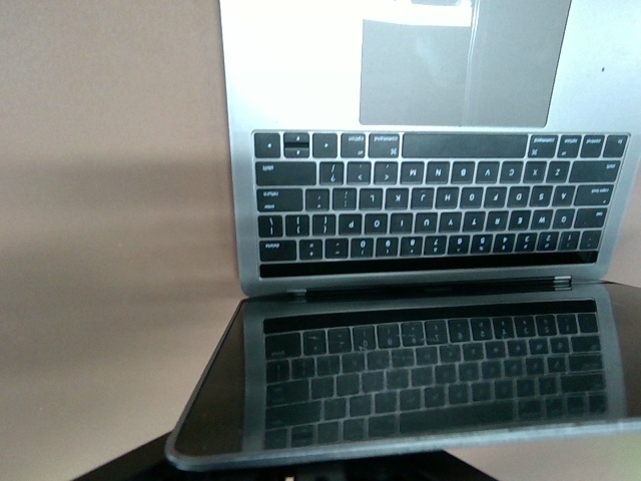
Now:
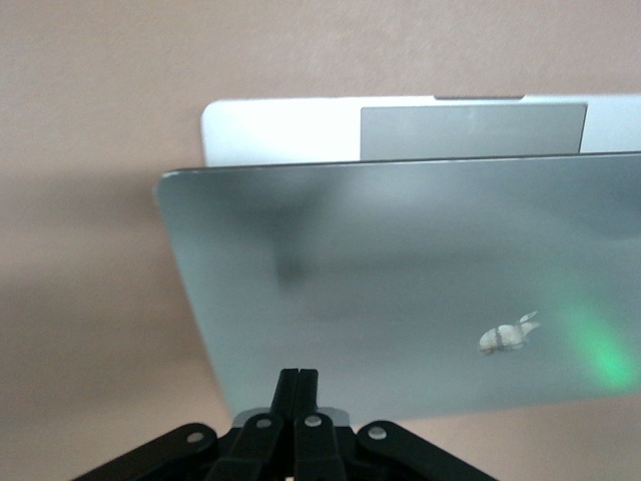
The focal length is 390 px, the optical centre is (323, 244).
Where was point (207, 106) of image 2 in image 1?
out of view
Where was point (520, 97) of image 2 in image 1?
out of view
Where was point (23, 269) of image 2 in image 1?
[49, 120]
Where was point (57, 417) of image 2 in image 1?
[77, 272]
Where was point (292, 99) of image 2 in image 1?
out of view
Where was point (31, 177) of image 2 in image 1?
[57, 26]
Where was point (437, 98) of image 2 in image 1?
out of view
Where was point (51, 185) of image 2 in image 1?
[76, 36]
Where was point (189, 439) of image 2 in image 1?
on the gripper
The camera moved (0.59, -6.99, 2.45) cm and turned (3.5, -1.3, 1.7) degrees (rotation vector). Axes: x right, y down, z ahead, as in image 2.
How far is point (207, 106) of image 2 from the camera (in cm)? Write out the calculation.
Same point in image 1: out of view, so can't triangulate
Depth ≈ 20.0 cm
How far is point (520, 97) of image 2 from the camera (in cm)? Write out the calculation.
Same point in image 1: out of view, so can't triangulate
Depth ≈ 21.9 cm
